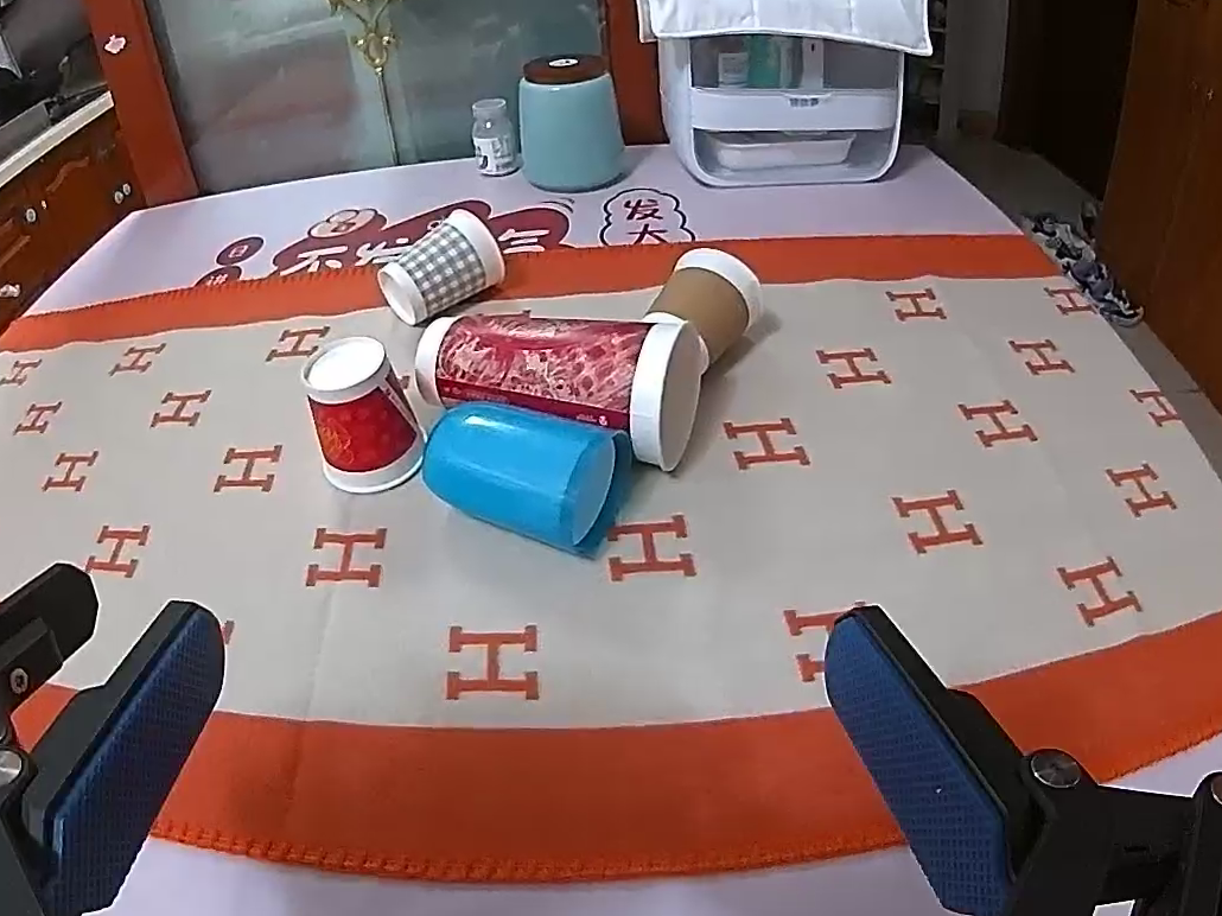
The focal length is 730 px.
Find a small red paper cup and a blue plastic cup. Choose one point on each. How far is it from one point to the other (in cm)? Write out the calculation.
Small red paper cup: pixel (370, 436), depth ~ 43.4 cm
Blue plastic cup: pixel (515, 468), depth ~ 38.1 cm
Gap in the image plane ~ 8.9 cm
Depth gap = 43.4 - 38.1 = 5.3 cm
Total distance = sqrt(gap in the image plane**2 + depth gap**2) = sqrt(8.9**2 + 5.3**2) = 10.4 cm
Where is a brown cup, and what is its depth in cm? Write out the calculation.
Location: (713, 291)
Edge pixels: (672, 274), (747, 328)
Span in pixels = sqrt((747 - 672)**2 + (328 - 274)**2) = 92 px
True span ~ 6.5 cm
Depth = focal length * true span / span in pixels = 730 * 6.5 / 92 = 51.6 cm
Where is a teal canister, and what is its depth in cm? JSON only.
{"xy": [567, 103], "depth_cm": 71.0}
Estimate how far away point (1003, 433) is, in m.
0.420
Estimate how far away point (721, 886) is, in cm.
25.1
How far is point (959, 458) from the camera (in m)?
0.411
